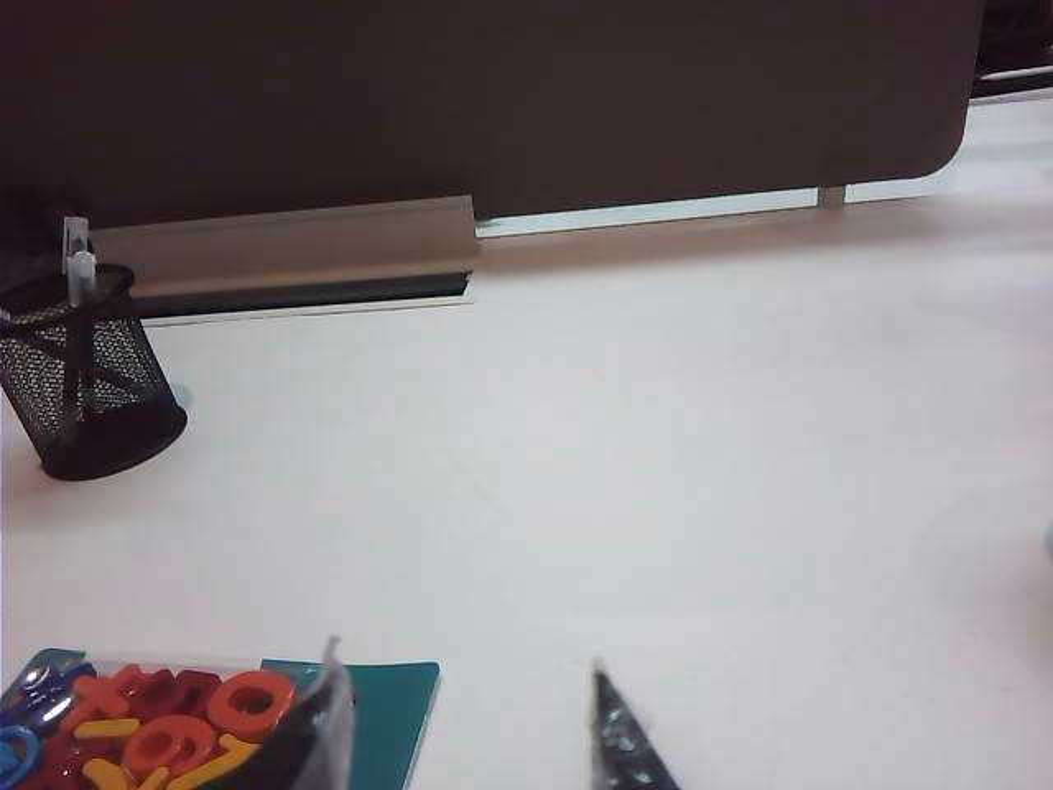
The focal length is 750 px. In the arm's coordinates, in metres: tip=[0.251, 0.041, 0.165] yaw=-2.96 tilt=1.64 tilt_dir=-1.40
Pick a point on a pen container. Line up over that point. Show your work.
Pen container: pixel (91, 385)
Where the gripper would land: below the picture
Gap right in the picture ≈ -0.257 m
Gap up in the picture ≈ 0.301 m
Picture right, in the arm's axes = (cos(yaw), sin(yaw)) = (cos(-2.96), sin(-2.96)) = (-0.984, -0.181)
Picture up, in the arm's axes = (-sin(yaw), cos(yaw)) = (0.181, -0.984)
Move = gap right · picture right + gap up · picture up = -0.257 · (-0.984, -0.181) + 0.301 · (0.181, -0.984) = (0.307, -0.250) m
New position = tip + move = (0.251, 0.041) + (0.307, -0.250) = (0.558, -0.209) m
Distance to move = √(0.307² + (-0.250)²) = 0.396 m
Already lined up (within 0.02 m)? 0.396 ≥ 0.02, so no
